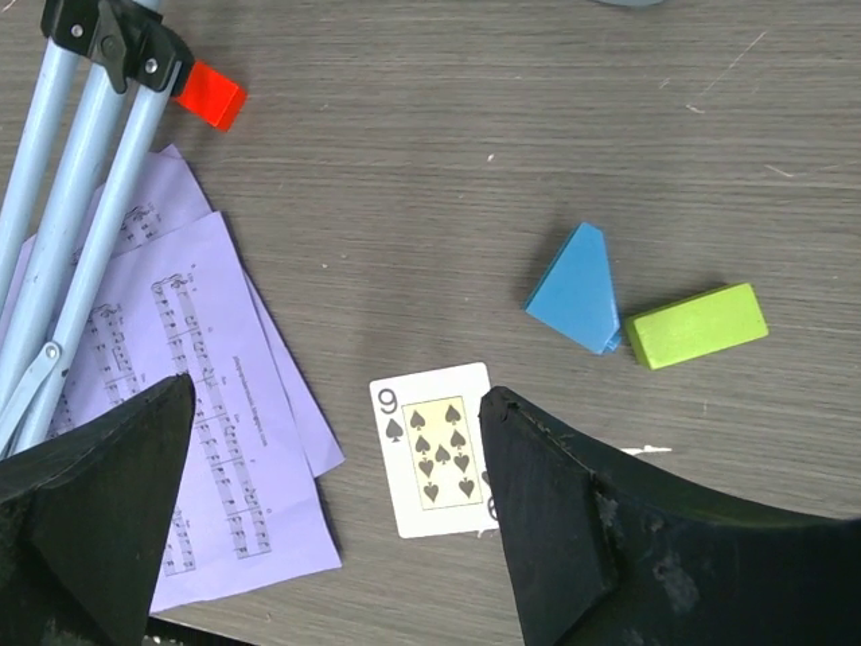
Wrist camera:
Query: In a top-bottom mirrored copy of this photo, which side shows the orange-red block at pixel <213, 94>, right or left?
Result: left
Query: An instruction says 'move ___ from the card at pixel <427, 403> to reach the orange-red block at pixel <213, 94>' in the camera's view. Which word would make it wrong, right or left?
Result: right
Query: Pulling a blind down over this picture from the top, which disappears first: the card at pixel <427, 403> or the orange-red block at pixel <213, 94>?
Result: the orange-red block
